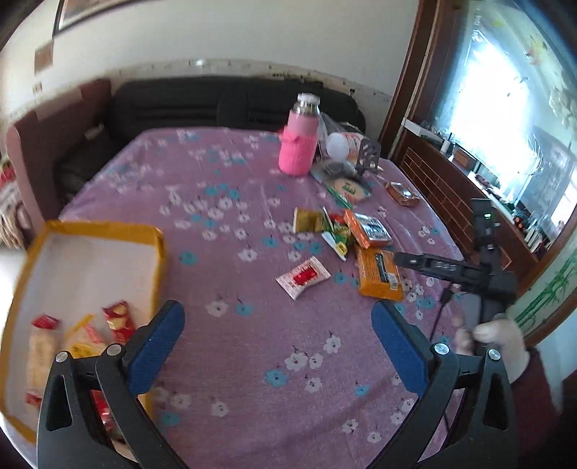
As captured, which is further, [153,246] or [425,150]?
[425,150]

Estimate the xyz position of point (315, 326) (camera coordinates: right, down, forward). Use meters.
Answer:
(0.047, 0.112, 0.259)

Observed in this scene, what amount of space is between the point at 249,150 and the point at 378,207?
357 millimetres

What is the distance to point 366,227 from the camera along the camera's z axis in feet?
1.093

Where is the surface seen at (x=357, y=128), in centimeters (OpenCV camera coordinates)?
(52.1, -70.7, 127.1)

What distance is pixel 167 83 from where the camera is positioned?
108.4 cm

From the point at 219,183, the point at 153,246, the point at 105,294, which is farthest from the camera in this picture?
the point at 219,183

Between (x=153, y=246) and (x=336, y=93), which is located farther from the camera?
(x=336, y=93)

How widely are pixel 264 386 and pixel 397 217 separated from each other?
444mm

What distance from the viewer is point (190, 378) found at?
0.610 ft

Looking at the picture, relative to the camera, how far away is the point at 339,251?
337 mm

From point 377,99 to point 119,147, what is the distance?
6.537 feet

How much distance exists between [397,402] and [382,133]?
176.6 cm

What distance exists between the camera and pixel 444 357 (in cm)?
5.5

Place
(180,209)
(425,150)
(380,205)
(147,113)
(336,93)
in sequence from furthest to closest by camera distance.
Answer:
(336,93) > (147,113) > (425,150) > (380,205) > (180,209)

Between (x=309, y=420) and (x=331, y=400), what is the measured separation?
3.5 cm

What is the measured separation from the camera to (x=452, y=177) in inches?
32.72

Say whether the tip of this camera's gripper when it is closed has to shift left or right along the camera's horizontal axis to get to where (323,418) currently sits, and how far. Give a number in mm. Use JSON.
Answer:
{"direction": "right", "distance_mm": 49}

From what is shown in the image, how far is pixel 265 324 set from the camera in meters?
0.251

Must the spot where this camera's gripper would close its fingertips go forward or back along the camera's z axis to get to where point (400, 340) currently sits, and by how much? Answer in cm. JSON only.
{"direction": "back", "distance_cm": 5.4}

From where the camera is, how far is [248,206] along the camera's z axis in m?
0.388

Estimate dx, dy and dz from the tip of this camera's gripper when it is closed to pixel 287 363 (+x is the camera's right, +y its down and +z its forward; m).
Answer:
(0.011, 0.107, 0.090)

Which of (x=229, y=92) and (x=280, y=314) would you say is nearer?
(x=280, y=314)

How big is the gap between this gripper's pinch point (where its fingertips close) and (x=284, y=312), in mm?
149

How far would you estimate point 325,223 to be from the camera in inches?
14.64

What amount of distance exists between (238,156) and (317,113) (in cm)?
22.4

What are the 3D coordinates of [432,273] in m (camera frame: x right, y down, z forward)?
(0.170, 0.040, 0.199)
